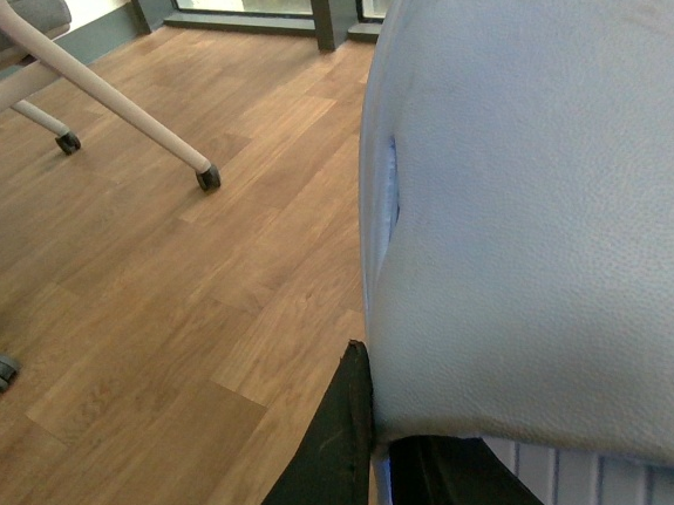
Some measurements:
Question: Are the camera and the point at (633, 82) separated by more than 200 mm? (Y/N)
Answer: N

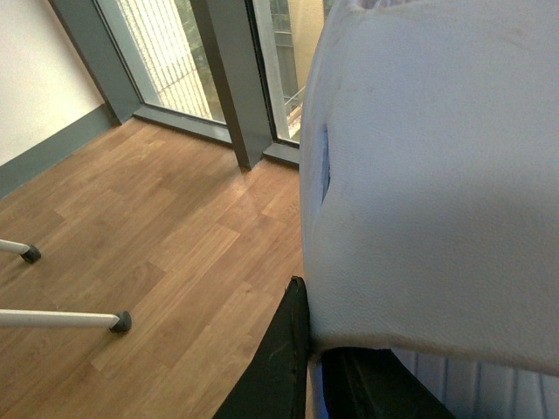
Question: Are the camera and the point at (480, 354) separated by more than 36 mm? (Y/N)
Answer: Y

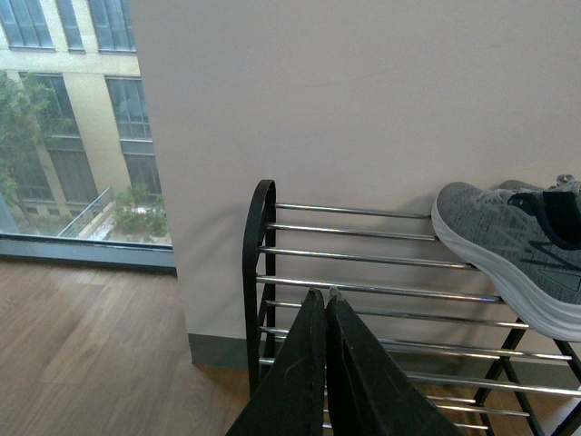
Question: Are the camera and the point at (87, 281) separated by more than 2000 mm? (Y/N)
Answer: N

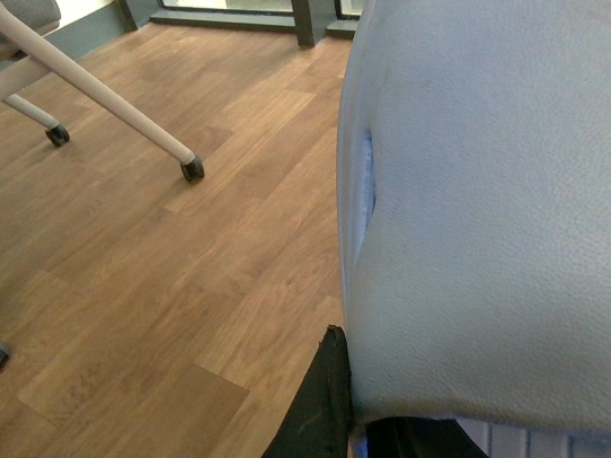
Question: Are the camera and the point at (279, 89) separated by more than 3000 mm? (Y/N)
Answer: N

